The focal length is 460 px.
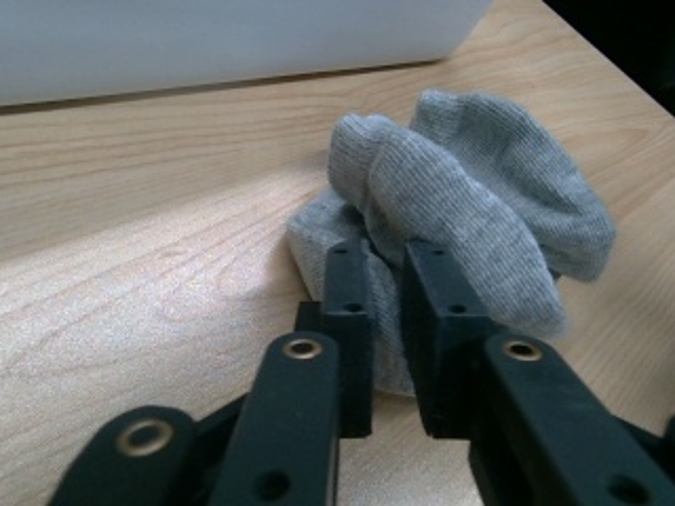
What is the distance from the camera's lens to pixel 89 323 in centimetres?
10.0

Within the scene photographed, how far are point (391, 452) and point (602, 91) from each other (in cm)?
34.5

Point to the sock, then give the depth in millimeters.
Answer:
[484, 201], 100 millimeters

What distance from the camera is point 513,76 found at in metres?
0.286

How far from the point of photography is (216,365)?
0.106 m

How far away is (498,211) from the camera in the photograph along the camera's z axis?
0.327ft

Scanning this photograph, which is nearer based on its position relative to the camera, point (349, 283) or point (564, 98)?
point (349, 283)

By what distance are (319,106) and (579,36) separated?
35.0cm

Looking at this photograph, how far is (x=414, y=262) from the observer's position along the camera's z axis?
0.295 ft

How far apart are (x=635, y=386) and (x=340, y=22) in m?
0.172

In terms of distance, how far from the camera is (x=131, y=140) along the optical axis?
0.134 metres

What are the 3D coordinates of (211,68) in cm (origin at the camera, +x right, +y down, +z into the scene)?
(-4.1, -6.1, 15.1)

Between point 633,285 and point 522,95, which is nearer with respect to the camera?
point 633,285

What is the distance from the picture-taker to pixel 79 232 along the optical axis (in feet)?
0.365

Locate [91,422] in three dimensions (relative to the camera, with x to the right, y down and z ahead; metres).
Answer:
(-0.048, 0.033, 0.090)

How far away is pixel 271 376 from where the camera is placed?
6.3cm

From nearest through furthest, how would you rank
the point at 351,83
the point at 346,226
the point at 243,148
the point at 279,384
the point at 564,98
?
the point at 279,384 < the point at 346,226 < the point at 243,148 < the point at 351,83 < the point at 564,98

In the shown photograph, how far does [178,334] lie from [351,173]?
0.058 m
